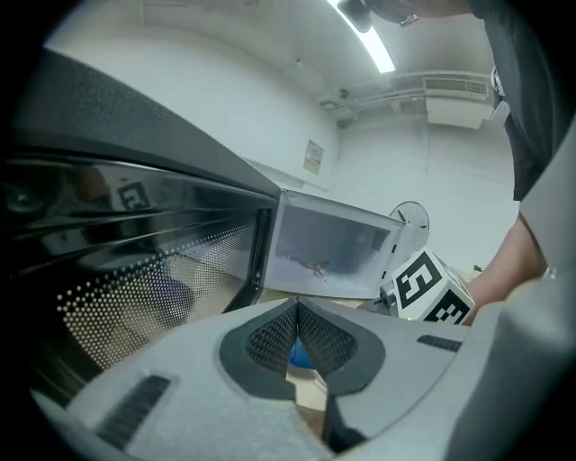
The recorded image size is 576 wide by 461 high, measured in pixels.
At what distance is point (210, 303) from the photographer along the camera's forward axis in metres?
0.118

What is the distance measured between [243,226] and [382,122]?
3184 mm

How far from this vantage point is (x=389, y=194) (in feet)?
6.151

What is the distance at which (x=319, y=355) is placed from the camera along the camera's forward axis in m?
0.072

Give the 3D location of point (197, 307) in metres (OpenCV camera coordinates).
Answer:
(-0.083, 0.068, 0.098)

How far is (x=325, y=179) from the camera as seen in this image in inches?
103.79

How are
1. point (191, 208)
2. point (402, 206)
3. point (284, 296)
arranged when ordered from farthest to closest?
point (402, 206) → point (284, 296) → point (191, 208)

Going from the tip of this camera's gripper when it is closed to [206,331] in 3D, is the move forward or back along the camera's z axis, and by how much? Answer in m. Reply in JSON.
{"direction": "back", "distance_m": 0.053}

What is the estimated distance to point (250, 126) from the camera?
1484mm

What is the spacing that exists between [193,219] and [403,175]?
2.594 meters

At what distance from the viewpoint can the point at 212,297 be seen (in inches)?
4.83

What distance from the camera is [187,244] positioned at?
2.93 inches

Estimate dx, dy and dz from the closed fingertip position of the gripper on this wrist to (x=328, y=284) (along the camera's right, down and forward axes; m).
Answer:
(0.093, 0.092, 0.236)

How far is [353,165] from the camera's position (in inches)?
93.06

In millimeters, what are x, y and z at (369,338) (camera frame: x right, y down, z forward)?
(38, 52, 51)

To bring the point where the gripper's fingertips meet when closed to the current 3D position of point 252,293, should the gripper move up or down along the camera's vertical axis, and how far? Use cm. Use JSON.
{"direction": "down", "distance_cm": 6.3}

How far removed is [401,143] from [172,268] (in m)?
2.903

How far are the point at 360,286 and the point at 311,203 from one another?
0.283 m

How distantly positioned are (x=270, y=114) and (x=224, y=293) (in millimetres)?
2243

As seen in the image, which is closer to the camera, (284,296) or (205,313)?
(205,313)

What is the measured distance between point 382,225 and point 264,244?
0.280 m

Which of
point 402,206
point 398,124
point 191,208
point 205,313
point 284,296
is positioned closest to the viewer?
point 191,208

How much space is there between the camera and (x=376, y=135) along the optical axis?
6.478 ft

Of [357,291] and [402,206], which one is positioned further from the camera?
[402,206]

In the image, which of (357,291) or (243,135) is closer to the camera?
(357,291)

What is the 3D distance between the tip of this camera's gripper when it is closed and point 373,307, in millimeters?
142

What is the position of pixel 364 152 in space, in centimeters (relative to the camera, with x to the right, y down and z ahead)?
(139.0, -149.3, 218.8)
